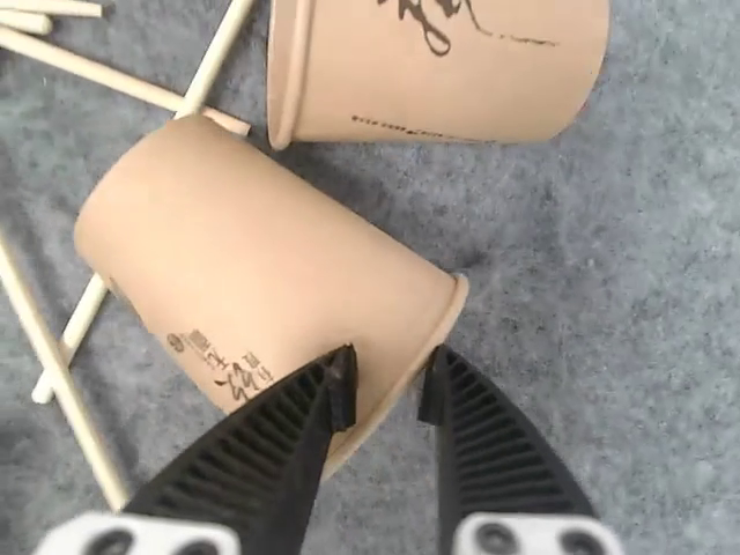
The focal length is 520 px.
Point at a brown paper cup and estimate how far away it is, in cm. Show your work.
Location: (250, 272)
Edges: (195, 382), (315, 190)
Size in pixels = sqrt((315 - 195)^2 + (382 - 190)^2) = 226 px
Physical size: about 6.1 cm
Depth = focal length * physical size / size in pixels = 520 * 6.1 / 226 = 14.0 cm
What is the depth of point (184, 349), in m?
0.14
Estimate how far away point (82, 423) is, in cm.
16.4
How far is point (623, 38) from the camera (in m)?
0.20
